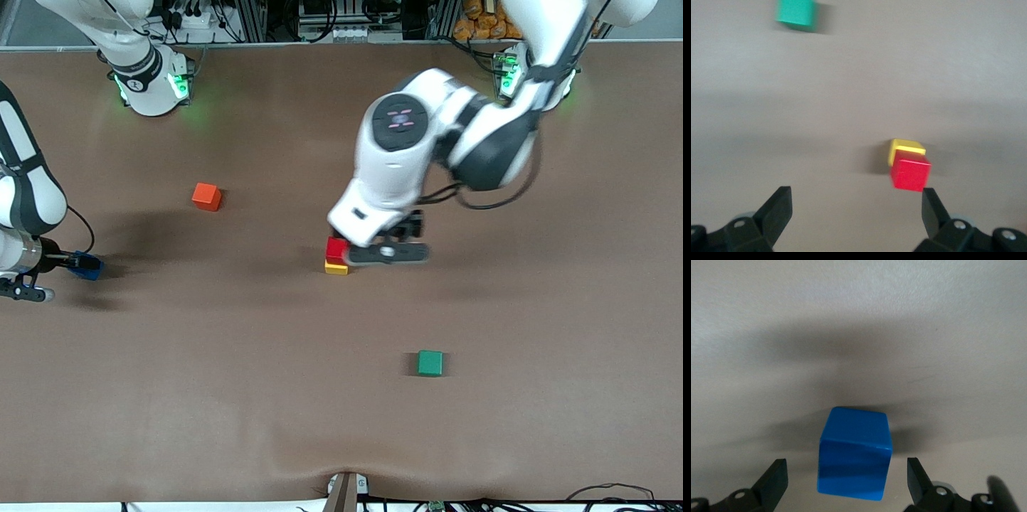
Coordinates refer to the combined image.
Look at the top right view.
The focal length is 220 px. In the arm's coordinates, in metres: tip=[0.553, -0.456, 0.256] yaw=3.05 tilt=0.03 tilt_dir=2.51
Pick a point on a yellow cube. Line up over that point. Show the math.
Yellow cube: pixel (905, 147)
Spot straight below the gripper: (862, 135)
Offset right in the picture ≈ 0.077 m
Offset up in the picture ≈ -0.015 m
Picture right, in the arm's axes = (cos(yaw), sin(yaw)) = (cos(3.05), sin(3.05)) = (-0.996, 0.091)
Picture up, in the arm's axes = (-sin(yaw), cos(yaw)) = (-0.091, -0.996)
Move = offset right × picture right + offset up × picture up = 0.077 × (-0.996, 0.091) + (-0.015) × (-0.091, -0.996) = (-0.075, 0.022) m
Goal = tip + move = (0.553, -0.456) + (-0.075, 0.022) = (0.478, -0.434) m
Length of the move = √((-0.075)² + 0.022²) = 0.078 m
Lined up to begin with (within 0.02 m)? 0.078 ≥ 0.02, so no
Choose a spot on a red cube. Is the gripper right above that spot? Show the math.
Red cube: pixel (910, 171)
Spot straight below the gripper: (862, 135)
Offset right in the picture ≈ 0.076 m
Offset up in the picture ≈ -0.041 m
Picture right, in the arm's axes = (cos(yaw), sin(yaw)) = (cos(3.05), sin(3.05)) = (-0.996, 0.091)
Picture up, in the arm's axes = (-sin(yaw), cos(yaw)) = (-0.091, -0.996)
Move = offset right × picture right + offset up × picture up = 0.076 × (-0.996, 0.091) + (-0.041) × (-0.091, -0.996) = (-0.072, 0.048) m
Goal = tip + move = (0.553, -0.456) + (-0.072, 0.048) = (0.481, -0.408) m
Length of the move = √((-0.072)² + 0.048²) = 0.087 m
Lined up (within 0.02 m)? 0.087 ≥ 0.02, so no
